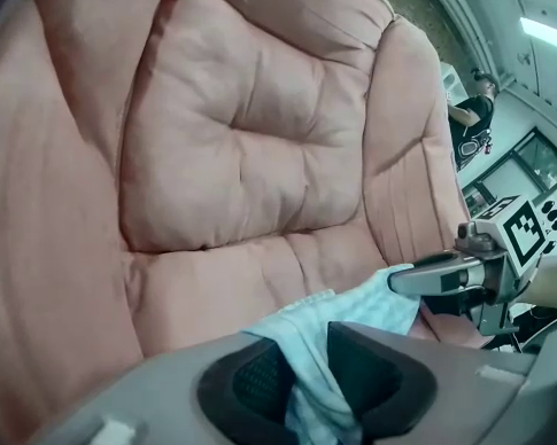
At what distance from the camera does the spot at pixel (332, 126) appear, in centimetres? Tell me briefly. About 25.2 cm.
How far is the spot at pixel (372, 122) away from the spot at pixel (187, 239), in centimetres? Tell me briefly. It's about 34.6 cm.
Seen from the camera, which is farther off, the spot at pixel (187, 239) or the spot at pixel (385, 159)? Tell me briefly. I think the spot at pixel (385, 159).
